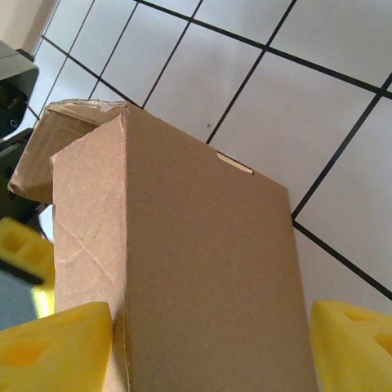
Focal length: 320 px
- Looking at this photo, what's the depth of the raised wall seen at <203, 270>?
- 126 mm
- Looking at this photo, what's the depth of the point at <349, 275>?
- 194 mm
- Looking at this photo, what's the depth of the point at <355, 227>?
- 196 mm
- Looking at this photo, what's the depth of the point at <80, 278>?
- 112 mm
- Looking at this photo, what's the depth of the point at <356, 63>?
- 213 mm
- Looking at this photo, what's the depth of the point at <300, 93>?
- 234 mm
